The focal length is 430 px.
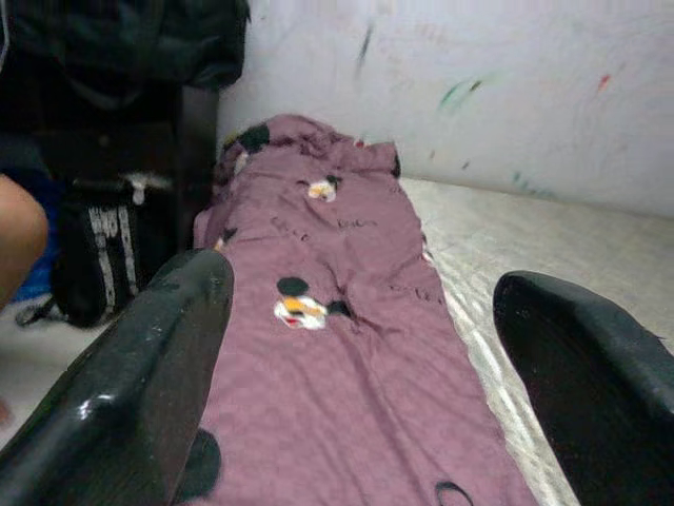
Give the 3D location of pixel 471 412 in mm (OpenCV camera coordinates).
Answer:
(170, 208, 557)

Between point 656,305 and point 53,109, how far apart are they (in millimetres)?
1363

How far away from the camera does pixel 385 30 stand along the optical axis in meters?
1.216

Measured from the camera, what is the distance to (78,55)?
81.5cm

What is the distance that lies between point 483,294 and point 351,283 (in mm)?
298

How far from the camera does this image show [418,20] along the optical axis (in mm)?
1211

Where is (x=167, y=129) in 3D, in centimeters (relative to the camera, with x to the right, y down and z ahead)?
(-38.2, -27.3, 94.4)

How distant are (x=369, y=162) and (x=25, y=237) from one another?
85.2cm

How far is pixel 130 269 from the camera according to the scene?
1.099m

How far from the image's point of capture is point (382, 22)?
3.960ft

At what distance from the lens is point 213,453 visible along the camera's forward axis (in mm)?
461

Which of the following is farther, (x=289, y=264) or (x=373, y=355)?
(x=289, y=264)

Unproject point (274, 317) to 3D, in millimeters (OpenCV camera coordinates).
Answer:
(-104, 102, 672)

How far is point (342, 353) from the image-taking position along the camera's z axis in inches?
24.60

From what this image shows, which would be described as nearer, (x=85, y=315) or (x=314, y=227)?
(x=314, y=227)

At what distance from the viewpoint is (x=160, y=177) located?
101.4cm

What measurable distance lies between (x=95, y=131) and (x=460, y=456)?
935 mm

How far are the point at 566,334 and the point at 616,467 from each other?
21 mm

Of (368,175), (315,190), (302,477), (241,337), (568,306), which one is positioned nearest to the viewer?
(568,306)

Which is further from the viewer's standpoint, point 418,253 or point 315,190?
point 315,190

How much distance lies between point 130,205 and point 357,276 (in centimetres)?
62.9

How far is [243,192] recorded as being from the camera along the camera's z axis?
104.1 centimetres

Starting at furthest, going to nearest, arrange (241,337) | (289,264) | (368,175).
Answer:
(368,175) > (289,264) > (241,337)
